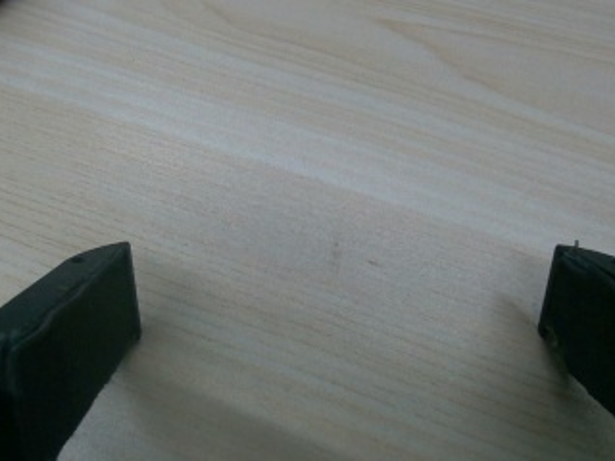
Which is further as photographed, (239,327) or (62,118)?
(62,118)

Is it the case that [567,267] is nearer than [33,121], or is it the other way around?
[567,267]

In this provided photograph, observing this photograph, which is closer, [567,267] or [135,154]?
[567,267]

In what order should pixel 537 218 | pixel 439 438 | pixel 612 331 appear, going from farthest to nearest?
pixel 537 218
pixel 439 438
pixel 612 331

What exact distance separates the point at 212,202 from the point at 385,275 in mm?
51

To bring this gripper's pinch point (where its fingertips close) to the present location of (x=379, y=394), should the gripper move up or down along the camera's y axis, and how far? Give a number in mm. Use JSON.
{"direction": "down", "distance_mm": 31}

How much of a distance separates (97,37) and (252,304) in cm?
11.1

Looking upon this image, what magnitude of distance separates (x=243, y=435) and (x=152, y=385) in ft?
0.077

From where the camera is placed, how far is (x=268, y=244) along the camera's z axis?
0.110m

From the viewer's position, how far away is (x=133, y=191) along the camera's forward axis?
11.6 centimetres

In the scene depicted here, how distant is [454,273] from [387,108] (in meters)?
0.056

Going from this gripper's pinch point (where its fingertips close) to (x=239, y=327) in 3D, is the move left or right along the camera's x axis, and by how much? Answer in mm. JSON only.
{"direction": "left", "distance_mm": 24}

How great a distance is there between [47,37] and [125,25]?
0.089 ft

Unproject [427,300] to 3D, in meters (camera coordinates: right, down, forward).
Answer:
(0.030, 0.017, 0.104)

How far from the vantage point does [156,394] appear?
0.094 m

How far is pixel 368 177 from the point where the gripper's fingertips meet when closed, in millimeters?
25

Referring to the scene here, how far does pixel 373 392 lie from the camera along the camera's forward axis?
9.5cm

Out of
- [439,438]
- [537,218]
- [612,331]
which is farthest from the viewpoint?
[537,218]

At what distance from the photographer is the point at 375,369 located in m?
0.097

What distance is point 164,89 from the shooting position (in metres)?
0.133

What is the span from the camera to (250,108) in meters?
0.130

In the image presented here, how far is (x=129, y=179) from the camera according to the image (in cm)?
11.8

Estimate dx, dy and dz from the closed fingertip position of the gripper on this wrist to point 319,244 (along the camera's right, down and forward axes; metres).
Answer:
(-0.004, -0.003, -0.002)

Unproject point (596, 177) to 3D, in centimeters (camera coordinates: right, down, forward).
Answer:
(8.3, -1.5, 12.1)

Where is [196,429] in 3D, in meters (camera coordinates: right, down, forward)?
(-0.024, 0.044, 0.091)

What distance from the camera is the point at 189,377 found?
0.313 ft

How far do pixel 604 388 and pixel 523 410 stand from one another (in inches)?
0.96
